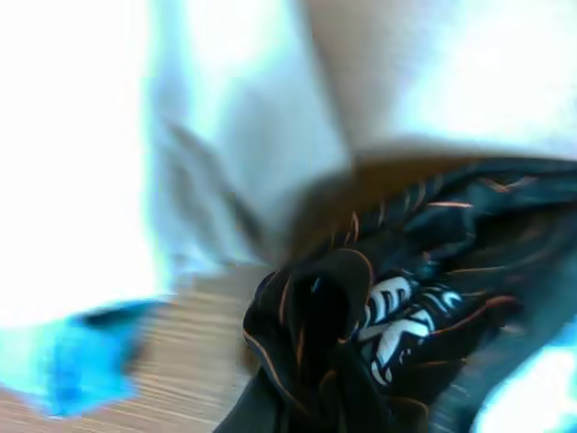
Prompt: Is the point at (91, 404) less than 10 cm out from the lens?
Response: No

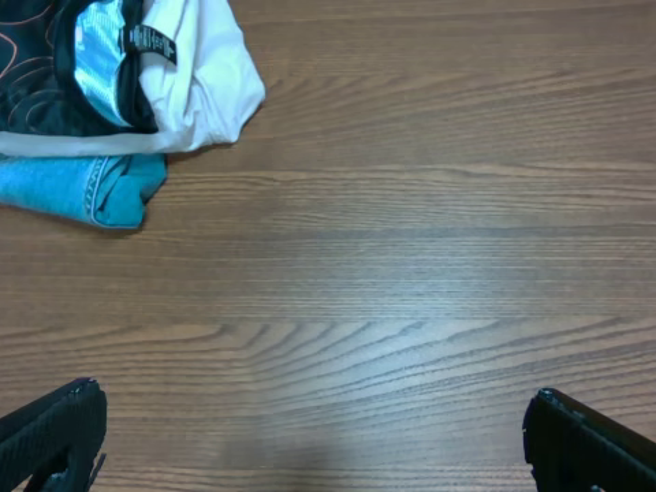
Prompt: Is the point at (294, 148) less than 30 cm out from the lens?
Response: No

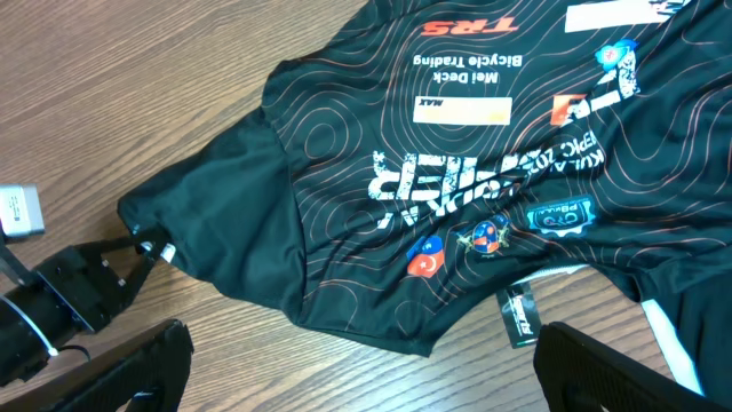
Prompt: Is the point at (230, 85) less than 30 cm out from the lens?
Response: No

